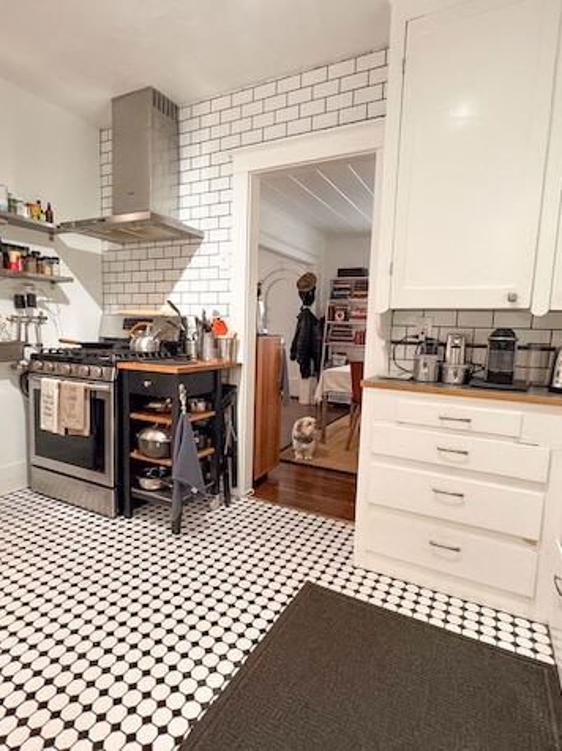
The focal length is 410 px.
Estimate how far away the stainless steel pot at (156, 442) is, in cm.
239.6
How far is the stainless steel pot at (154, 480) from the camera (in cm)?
249.0
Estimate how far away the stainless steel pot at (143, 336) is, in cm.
271.6
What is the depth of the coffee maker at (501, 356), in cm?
188.3
